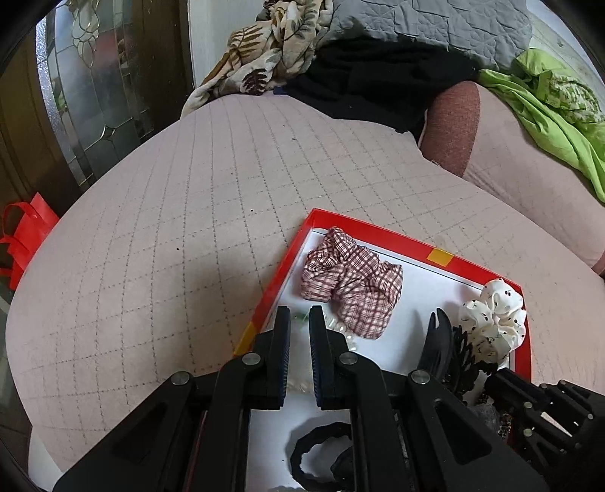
Check: the spot at (290, 63) nearer than 9 inches to camera? Yes or no?
Answer: no
what's the real distance the spot at (465, 308) to the spot at (407, 133)
Measure in inches. Leave out the unit.
Answer: 17.1
depth from camera for the spot at (244, 275)
Measure in inches. Leave out the unit.
Answer: 8.0
What is the depth value of the spot at (183, 133)? Measure in inches. Leave out the unit.
Answer: 15.0
Tell me the distance between the spot at (384, 82) and the spot at (244, 275). Measure in inches. Leave out the unit.
Answer: 18.4
Has the spot at (384, 82) got more than 33 inches of space between it and the camera? Yes or no?
Answer: no
